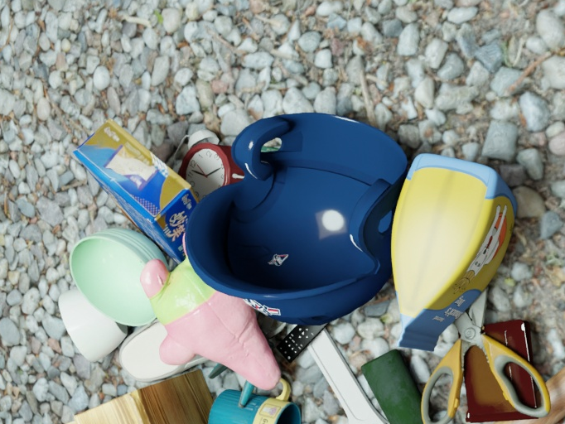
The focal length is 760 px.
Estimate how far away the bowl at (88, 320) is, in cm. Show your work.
Opposite edges: (58, 299), (118, 346)
Real size across the view ≈ 11.7 cm
Size in the image = √((118 − 58)² + (346 − 299)²) = 76 px
Distance = focal length × real size / size in the image = 760 × 11.7 / 76 = 117.0 cm
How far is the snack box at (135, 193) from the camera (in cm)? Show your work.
Opposite edges: (75, 149), (184, 258)
Real size across the view ≈ 20.6 cm
Size in the image = √((184 − 75)² + (258 − 149)²) = 154 px
Distance = focal length × real size / size in the image = 760 × 20.6 / 154 = 101.7 cm
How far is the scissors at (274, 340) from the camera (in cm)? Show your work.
Opposite edges: (263, 315), (209, 378)
Real size across the view ≈ 11.6 cm
Size in the image = √((263 − 209)² + (378 − 315)²) = 83 px
Distance = focal length × real size / size in the image = 760 × 11.6 / 83 = 106.2 cm
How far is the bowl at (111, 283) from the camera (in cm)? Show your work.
Opposite edges: (123, 228), (123, 325)
Real size across the view ≈ 13.8 cm
Size in the image = 325 − 228 = 97 px
Distance = focal length × real size / size in the image = 760 × 13.8 / 97 = 108.1 cm
